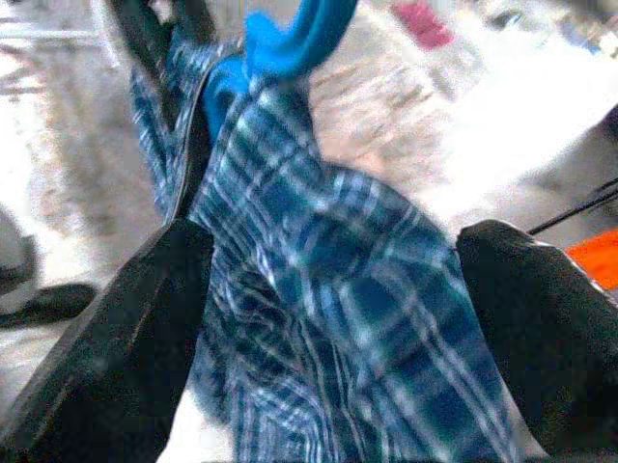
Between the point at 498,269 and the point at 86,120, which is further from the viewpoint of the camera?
the point at 86,120

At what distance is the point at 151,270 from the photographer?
0.228ft

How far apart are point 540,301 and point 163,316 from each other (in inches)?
2.58

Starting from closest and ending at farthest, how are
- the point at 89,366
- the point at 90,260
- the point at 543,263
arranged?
the point at 89,366 < the point at 543,263 < the point at 90,260

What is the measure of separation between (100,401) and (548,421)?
0.239 feet

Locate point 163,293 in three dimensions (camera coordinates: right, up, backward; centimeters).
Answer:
(-2.5, -1.2, -6.7)

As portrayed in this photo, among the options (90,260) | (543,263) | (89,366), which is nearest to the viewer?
(89,366)

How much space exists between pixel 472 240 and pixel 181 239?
0.220 ft

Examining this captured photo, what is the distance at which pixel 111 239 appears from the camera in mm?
844

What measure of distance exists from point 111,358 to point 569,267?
0.08 m

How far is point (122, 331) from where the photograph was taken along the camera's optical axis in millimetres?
59

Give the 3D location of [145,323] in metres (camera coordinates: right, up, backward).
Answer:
(-0.026, -0.015, -0.062)

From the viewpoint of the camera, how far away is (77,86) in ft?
3.14

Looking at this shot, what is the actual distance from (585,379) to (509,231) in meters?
0.04

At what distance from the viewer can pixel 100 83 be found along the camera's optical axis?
0.98 m

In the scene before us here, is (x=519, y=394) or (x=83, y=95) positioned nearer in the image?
(x=519, y=394)

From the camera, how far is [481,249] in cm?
9.1

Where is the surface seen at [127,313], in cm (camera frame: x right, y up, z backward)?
(-2.8, -1.4, -6.2)

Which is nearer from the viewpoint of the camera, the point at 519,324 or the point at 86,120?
the point at 519,324

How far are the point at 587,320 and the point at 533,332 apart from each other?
0.42 inches

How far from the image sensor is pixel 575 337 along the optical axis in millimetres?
61

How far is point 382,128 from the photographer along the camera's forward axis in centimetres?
126.2

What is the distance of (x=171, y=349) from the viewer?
0.229ft
